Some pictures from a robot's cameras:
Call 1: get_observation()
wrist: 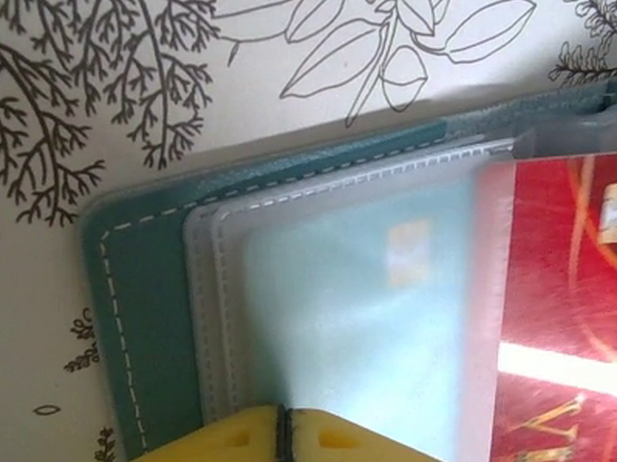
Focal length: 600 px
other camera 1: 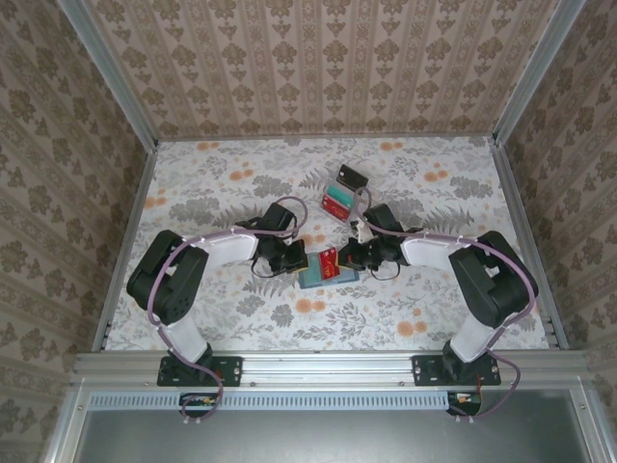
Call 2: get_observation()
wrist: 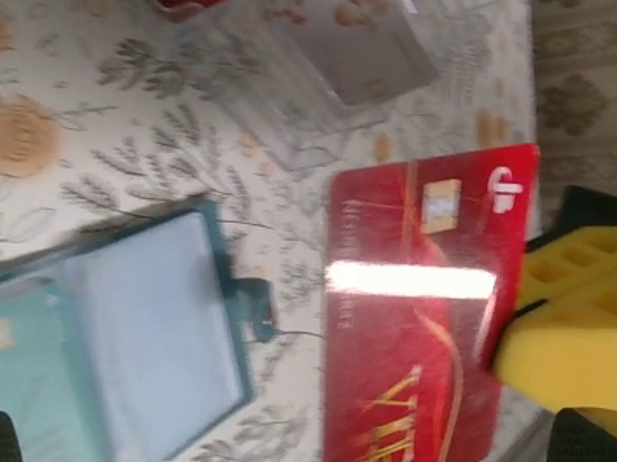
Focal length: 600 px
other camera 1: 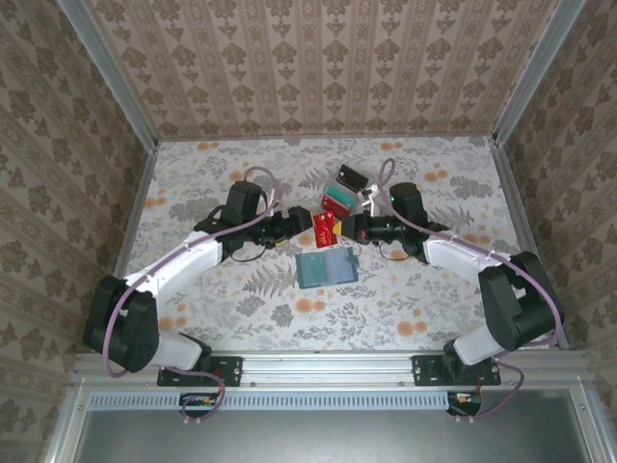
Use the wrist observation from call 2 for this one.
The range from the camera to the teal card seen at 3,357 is twenty centimetres.
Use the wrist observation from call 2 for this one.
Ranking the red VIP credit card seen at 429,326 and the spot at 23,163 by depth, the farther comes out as the spot at 23,163.
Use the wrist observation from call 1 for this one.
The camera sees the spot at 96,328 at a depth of eight centimetres.
